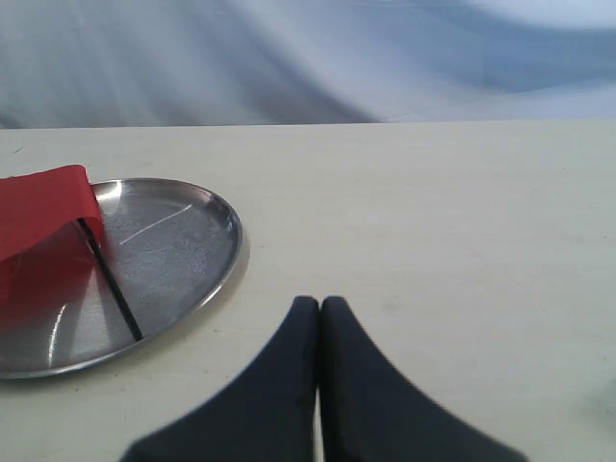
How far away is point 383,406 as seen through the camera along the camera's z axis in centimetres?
6.9

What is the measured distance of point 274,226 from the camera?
47.1 cm

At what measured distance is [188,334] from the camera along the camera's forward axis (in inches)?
13.98

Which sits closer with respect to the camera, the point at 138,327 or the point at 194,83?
the point at 138,327

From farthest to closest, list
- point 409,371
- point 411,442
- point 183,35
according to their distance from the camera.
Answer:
point 183,35 > point 409,371 > point 411,442

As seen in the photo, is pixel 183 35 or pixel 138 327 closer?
pixel 138 327

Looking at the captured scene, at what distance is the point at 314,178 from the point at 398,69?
560 mm

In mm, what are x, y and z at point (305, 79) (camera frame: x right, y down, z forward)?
(-3, -289, 1036)

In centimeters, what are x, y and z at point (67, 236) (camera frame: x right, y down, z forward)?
(-22.4, 2.3, 44.8)

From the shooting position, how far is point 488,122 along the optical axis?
666 millimetres

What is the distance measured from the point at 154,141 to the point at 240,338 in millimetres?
393

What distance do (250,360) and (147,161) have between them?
358 millimetres

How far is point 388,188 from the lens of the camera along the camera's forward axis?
20.67 inches

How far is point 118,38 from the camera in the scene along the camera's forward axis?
1.026m

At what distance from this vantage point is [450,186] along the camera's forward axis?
52.4 centimetres

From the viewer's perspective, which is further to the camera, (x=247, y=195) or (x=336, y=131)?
(x=336, y=131)

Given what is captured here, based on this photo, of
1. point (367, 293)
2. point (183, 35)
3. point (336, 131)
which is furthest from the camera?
point (183, 35)

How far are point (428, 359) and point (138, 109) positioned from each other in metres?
0.978

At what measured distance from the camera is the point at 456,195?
50.6cm

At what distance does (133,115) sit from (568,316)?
3.344 feet

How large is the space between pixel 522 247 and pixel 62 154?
561mm

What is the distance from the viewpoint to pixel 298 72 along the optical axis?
103.0 centimetres

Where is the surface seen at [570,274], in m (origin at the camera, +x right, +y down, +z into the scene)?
(0.217, 0.052, 0.395)
